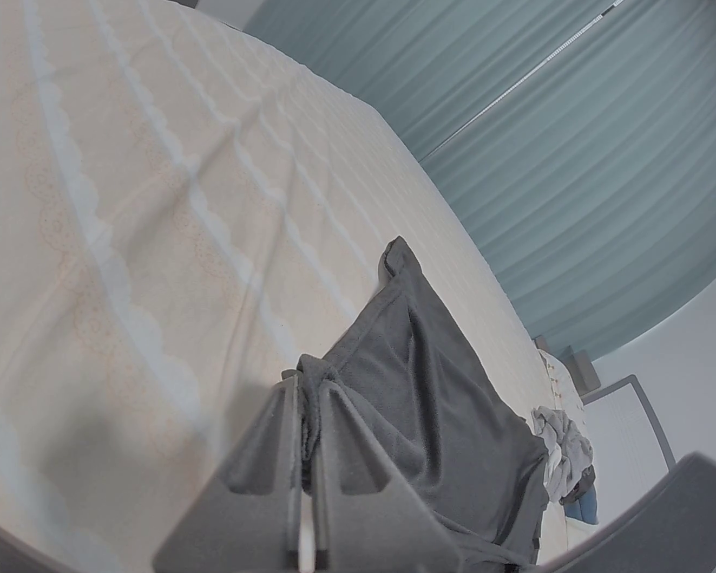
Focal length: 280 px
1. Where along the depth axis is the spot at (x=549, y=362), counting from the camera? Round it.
around 1.4 m
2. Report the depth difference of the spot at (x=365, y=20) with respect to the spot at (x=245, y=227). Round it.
around 1.1 m
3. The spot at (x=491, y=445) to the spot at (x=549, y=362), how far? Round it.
around 1.4 m
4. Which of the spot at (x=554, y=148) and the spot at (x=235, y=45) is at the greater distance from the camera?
the spot at (x=554, y=148)
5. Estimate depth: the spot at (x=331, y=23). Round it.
around 1.3 m
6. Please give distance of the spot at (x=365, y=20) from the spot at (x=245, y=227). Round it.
around 1.9 m
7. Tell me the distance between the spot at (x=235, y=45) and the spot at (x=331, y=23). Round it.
around 1.6 m
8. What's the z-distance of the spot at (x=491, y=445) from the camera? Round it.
around 0.3 m
